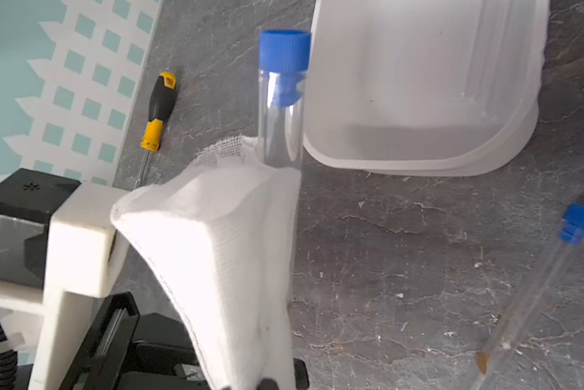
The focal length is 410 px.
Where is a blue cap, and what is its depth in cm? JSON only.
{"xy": [286, 45], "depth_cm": 11.9}
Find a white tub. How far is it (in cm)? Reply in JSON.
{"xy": [392, 118], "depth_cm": 34.8}
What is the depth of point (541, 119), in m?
0.274
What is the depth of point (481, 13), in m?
0.315
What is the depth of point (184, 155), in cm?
55.5
